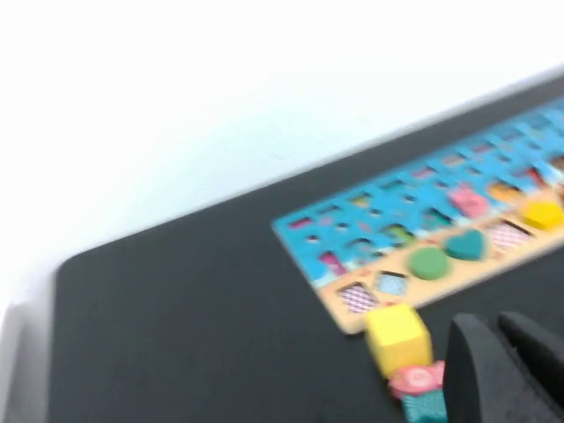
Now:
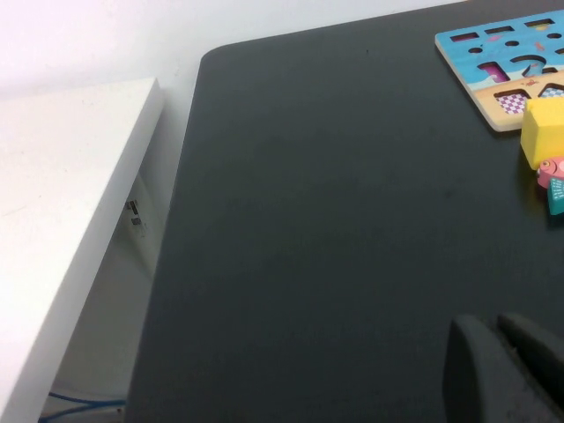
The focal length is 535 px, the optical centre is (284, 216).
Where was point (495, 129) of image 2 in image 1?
[346, 333]
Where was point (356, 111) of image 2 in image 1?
[217, 329]
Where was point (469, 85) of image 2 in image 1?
[313, 283]
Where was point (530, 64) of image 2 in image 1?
[361, 249]
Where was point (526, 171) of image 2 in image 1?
[380, 378]
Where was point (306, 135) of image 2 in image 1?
[172, 370]
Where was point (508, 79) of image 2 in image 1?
[345, 271]
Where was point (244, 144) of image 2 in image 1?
[109, 395]
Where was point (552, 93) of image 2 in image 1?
[383, 281]
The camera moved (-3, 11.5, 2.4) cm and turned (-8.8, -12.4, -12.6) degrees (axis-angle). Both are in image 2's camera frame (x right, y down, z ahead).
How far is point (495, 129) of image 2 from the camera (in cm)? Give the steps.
Match in image 1: (346, 333)
Lens distortion: small
With the camera's turn undone = (346, 333) rotated by (8.8, 12.4, 12.6) degrees = (445, 276)
Disparity in y = 276 - 129 = 147 px
Pixels from centre = 276 - 216 = 60 px
Depth = (focal length * move down - pixels from centre * move ahead) / disparity = (535 * 11.5 - 60 * 2.4) / 147 = (6152.5 - 144) / 147 = 6008.5 / 147 = 40.9 cm
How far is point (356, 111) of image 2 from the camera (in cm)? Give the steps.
Match in image 1: (217, 329)
Lens distortion: small
With the camera's turn undone = (217, 329) rotated by (8.8, 12.4, 12.6) degrees = (319, 241)
Disparity in y = 241 - 111 = 130 px
Pixels from centre = 241 - 216 = 25 px
Depth = (focal length * move down - pixels from centre * move ahead) / disparity = (535 * 11.5 - 25 * 2.4) / 130 = (6152.5 - 60) / 130 = 6092.5 / 130 = 46.9 cm
